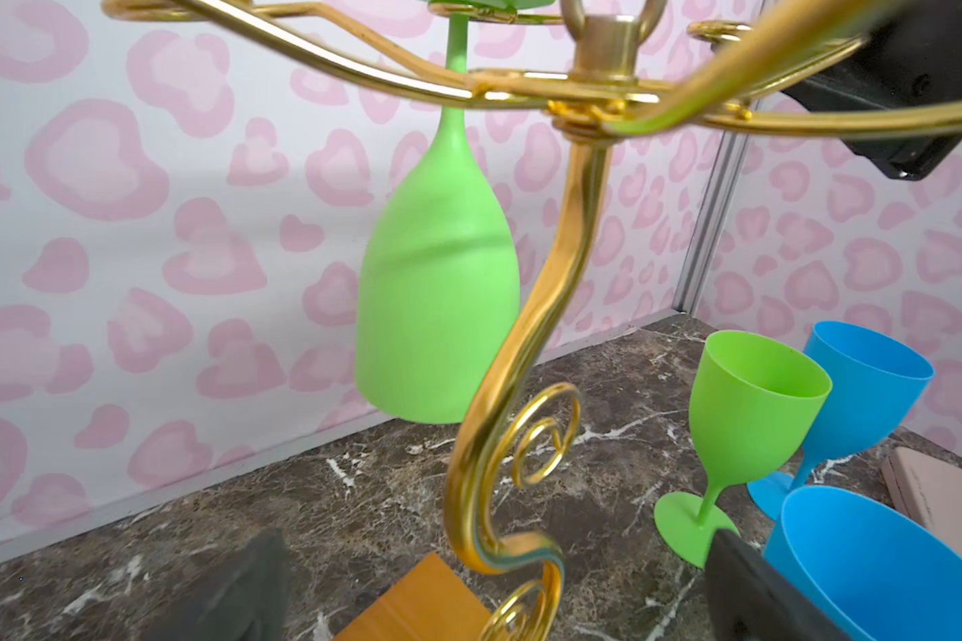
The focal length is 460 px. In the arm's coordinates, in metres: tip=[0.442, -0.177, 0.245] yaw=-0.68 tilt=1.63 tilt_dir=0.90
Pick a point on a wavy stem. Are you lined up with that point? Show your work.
Wavy stem: pixel (514, 380)
Where the gripper would land, going straight down: below the picture
Offset right in the picture ≈ 0.002 m
Offset up in the picture ≈ 0.025 m
Picture right, in the arm's axes = (cos(yaw), sin(yaw)) = (cos(-0.68), sin(-0.68)) = (0.778, -0.629)
Picture up, in the arm's axes = (-sin(yaw), cos(yaw)) = (0.629, 0.778)
Move = offset right × picture right + offset up × picture up = 0.002 × (0.778, -0.629) + 0.025 × (0.629, 0.778) = (0.017, 0.018) m
Goal = tip + move = (0.442, -0.177) + (0.017, 0.018) = (0.459, -0.159) m
Length of the move = √(0.017² + 0.018²) = 0.025 m
Lined up (within 0.02 m)? 0.025 ≥ 0.02, so no
